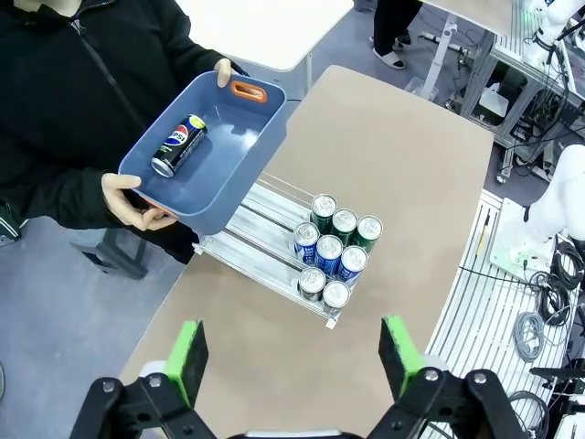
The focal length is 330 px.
In this picture, how far from the camera is the dispenser at [260, 240]?
78.6 centimetres

Looking at this photo, is pixel [58, 382] farther from the camera than pixel [392, 65]? (Y/N)
N

Would you say pixel [473, 238] lies more than 200 centimetres from where the camera is? (Y/N)
N

depth from camera for pixel [208, 256]
78.0 centimetres

How far off is pixel [403, 45] from the dispenser at [260, 240]?
242.0 centimetres

Not the pixel distance, the real one: how far is pixel [473, 238] from pixel [392, 65]?
181.0 centimetres

what is distance of pixel [186, 76] to the camera
66.3 centimetres

